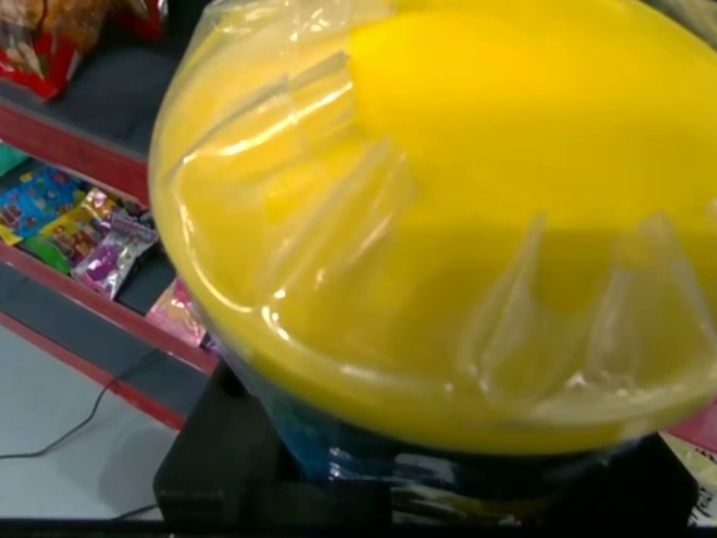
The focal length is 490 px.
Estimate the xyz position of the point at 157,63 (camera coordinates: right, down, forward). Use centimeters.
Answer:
(-21.6, -22.0, 52.6)

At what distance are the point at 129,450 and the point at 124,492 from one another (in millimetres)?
93

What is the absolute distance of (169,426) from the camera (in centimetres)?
116.9

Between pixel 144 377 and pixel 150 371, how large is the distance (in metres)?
0.02

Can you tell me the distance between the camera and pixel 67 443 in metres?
1.20

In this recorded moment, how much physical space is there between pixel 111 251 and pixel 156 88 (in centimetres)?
46.2

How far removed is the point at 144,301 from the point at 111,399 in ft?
1.85

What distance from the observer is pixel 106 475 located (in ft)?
3.81

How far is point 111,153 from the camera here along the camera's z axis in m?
0.44

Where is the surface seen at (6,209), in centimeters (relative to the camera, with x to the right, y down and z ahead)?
(-65.6, -11.0, 91.0)

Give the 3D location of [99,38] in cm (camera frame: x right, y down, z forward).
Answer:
(-29.5, -26.2, 55.6)

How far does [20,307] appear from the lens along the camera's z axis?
126.6cm

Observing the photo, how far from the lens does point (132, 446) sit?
46.90 inches

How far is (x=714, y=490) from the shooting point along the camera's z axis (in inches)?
24.98

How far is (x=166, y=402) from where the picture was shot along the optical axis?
113.2 cm

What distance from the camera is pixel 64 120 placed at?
460 millimetres
